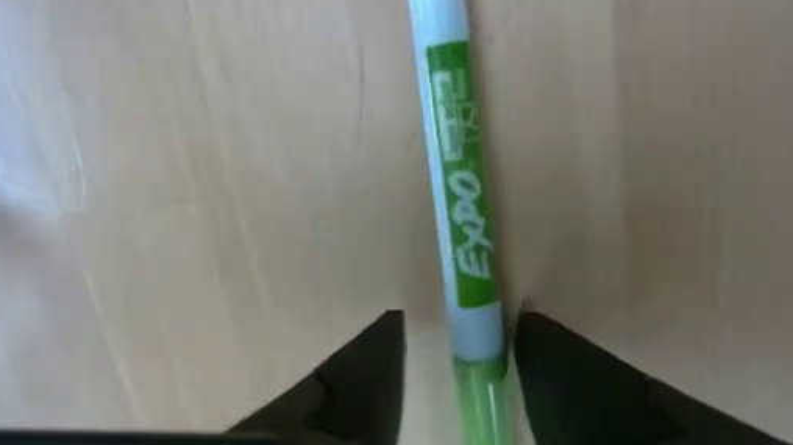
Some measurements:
With axes x right, y up, z backward, give the vector in cm that goes from the camera to the green label. Answer: 1.0, 2.8, -9.3
